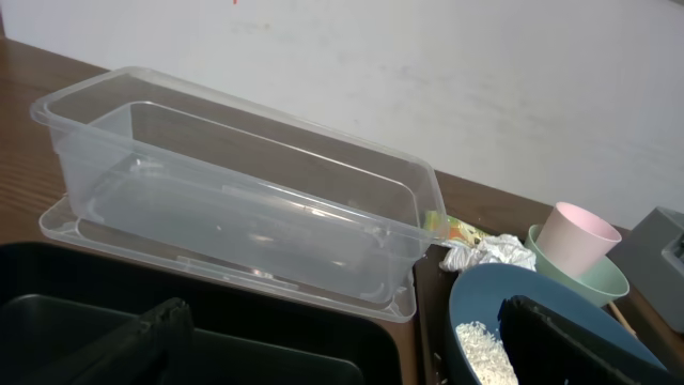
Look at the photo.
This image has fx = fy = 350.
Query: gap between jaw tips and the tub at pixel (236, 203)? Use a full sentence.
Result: Right now, the tub at pixel (236, 203) is 7.5 inches from the gripper tips.
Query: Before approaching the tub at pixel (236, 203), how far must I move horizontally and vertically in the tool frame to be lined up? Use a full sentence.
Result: The in-plane displacement from the gripper axis to the tub at pixel (236, 203) amounts to 3.2 inches left and 2.0 inches down.
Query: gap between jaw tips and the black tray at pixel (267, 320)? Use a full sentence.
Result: Right now, the black tray at pixel (267, 320) is 6.8 inches from the gripper tips.
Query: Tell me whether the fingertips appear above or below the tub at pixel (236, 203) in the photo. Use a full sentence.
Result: In the photo, the fingertips are below the tub at pixel (236, 203).
